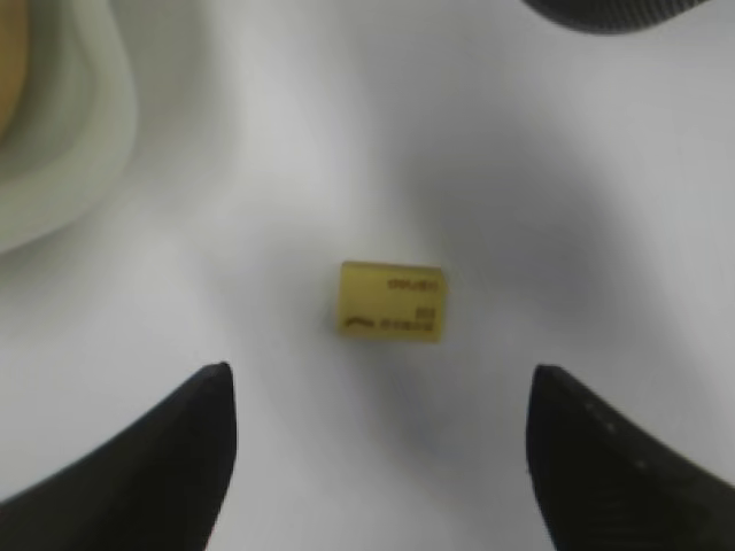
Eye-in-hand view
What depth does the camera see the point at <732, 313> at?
Somewhere near 0.183 m.
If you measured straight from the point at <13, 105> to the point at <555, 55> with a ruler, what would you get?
Straight line: 0.157 m.
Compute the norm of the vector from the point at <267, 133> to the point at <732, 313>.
0.159 m
